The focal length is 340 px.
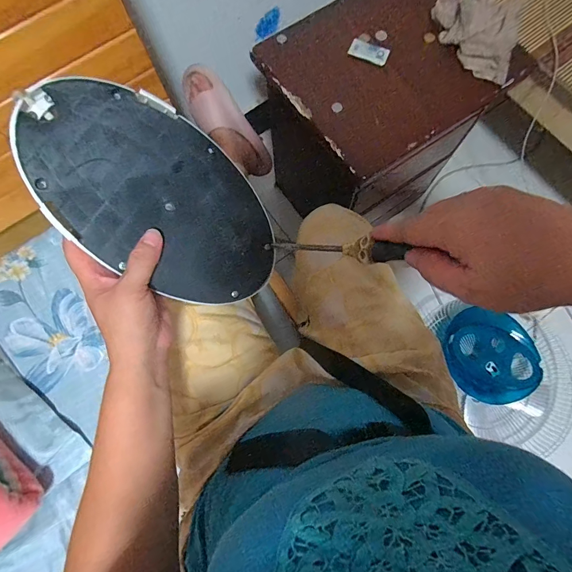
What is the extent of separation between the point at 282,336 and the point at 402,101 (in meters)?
0.46

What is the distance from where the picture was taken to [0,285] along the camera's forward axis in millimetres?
626

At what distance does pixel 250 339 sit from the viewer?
43.6 centimetres

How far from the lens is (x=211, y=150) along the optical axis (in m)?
0.31

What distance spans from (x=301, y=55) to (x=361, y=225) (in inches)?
13.28

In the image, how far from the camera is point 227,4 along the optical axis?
0.73m

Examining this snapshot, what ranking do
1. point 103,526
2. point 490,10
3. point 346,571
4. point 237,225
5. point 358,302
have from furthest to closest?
point 490,10 → point 358,302 → point 237,225 → point 103,526 → point 346,571

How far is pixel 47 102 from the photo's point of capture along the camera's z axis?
0.826 ft

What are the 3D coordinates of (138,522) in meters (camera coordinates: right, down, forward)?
(-0.114, 0.182, 0.263)

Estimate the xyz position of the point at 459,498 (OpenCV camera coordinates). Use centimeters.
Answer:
(10.5, 12.8, 20.6)

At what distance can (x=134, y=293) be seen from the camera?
27.4 cm

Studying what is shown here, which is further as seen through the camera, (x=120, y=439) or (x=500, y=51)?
(x=500, y=51)

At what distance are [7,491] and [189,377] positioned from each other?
0.33m

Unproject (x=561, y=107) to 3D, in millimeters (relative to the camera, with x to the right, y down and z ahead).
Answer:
(573, -371, 707)

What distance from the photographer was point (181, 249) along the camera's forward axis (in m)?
0.31

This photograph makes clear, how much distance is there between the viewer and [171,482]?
0.967 ft

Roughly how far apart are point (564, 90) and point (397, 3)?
39.0cm

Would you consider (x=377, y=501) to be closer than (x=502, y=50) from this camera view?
Yes

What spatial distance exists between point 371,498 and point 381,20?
0.73 meters

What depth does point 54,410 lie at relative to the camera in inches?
22.22

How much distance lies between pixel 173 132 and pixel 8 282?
1.790 ft

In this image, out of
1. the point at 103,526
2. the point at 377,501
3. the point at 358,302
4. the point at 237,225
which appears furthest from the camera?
the point at 358,302

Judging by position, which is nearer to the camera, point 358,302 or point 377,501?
point 377,501
